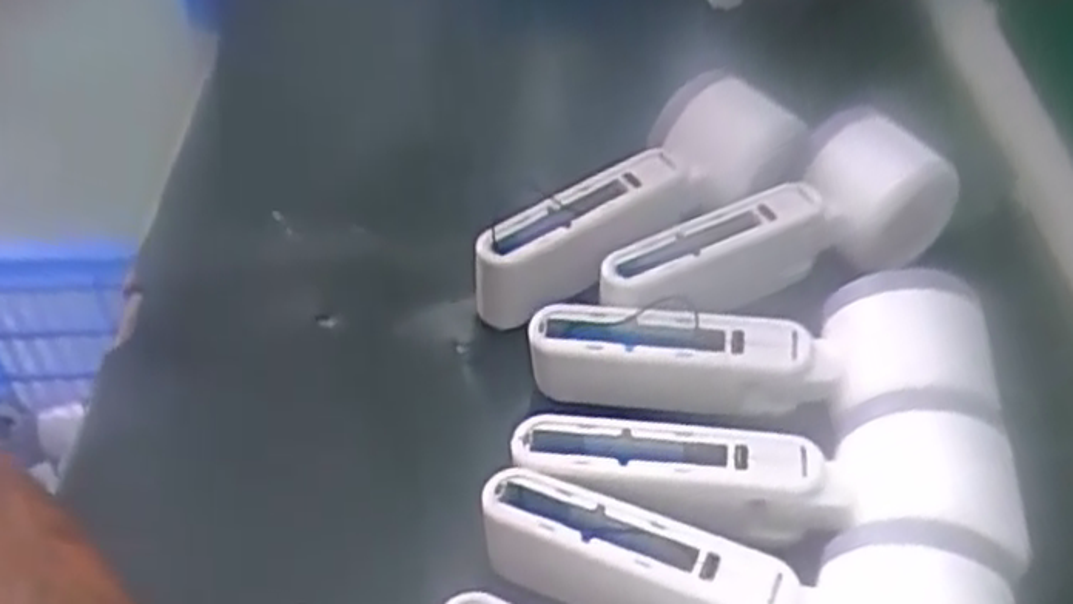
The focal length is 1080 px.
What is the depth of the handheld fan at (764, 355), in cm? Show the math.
Opposite edges: (530, 349), (986, 338)
Actual size ≈ 16.4 cm
Size in pixels = √((986 − 530)² + (349 − 338)²) = 456 px
Distance = focal length × actual size / size in pixels = 1080 × 16.4 / 456 = 38.8 cm
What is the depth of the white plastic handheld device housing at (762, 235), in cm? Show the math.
Opposite edges: (608, 305), (902, 127)
Actual size ≈ 13.9 cm
Size in pixels = √((902 − 608)² + (305 − 127)²) = 344 px
Distance = focal length × actual size / size in pixels = 1080 × 13.9 / 344 = 43.6 cm
